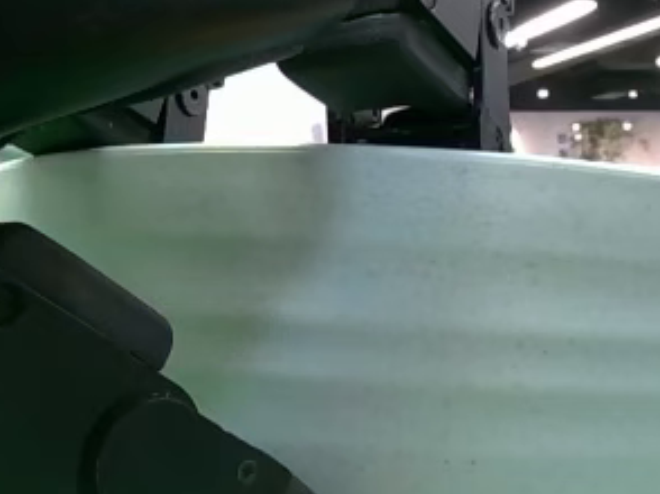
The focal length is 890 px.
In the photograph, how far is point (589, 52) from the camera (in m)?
6.24

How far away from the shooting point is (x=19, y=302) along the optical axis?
0.08 m

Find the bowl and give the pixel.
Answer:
(497, 394)

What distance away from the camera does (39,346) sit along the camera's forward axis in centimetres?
7.6

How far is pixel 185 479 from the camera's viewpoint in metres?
0.09
